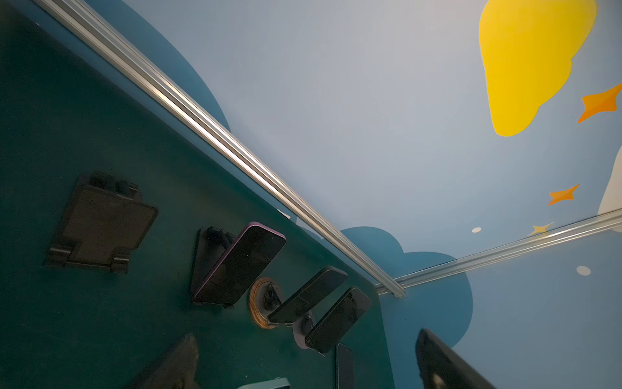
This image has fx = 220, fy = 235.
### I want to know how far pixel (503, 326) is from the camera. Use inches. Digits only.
26.1

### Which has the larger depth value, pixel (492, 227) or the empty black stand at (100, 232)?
pixel (492, 227)

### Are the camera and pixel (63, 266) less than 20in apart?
yes

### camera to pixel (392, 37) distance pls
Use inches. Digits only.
12.8

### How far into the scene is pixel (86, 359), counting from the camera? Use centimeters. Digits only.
22.8

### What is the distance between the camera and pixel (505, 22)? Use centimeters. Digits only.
31.2

